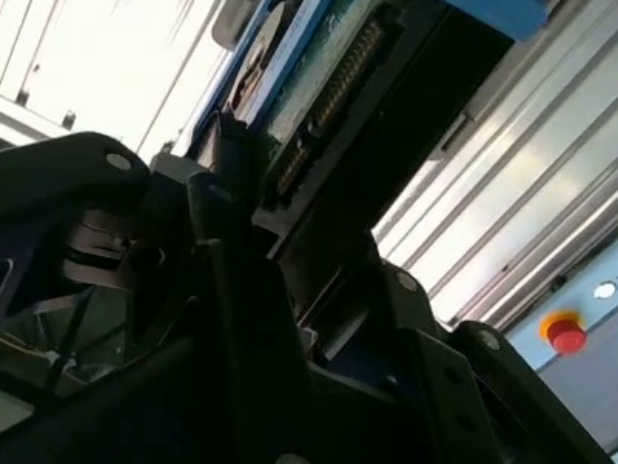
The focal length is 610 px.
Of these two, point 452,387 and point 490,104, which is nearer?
point 452,387

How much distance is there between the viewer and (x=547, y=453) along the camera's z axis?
10.4 centimetres

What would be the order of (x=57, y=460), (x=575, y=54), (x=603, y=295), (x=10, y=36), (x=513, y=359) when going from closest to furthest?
1. (x=57, y=460)
2. (x=513, y=359)
3. (x=10, y=36)
4. (x=575, y=54)
5. (x=603, y=295)

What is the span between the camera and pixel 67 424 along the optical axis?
6.4 centimetres

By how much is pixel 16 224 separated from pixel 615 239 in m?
0.57

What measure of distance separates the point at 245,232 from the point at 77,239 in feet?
0.10

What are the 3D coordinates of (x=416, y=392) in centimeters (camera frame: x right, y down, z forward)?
(1.6, 2.4, 9.4)

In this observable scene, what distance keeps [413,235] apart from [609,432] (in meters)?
0.31

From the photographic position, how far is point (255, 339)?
81 mm

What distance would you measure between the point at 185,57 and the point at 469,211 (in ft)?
0.89

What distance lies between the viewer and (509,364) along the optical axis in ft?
0.39

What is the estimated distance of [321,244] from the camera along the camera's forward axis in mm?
121

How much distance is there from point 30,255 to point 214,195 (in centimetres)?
3.6

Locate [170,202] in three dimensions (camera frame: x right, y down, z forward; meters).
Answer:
(-0.026, -0.005, 0.112)

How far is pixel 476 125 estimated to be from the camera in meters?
0.50

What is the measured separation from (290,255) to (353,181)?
0.02 metres

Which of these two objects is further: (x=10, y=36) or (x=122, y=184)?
(x=10, y=36)

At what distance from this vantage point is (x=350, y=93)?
0.11m

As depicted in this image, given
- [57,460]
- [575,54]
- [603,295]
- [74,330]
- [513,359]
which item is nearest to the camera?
[57,460]

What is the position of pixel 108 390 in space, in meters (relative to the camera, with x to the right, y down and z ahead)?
(-0.024, 0.019, 0.071)

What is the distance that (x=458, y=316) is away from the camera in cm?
60.9

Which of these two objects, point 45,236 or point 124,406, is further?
point 45,236

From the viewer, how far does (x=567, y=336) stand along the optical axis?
0.55 m
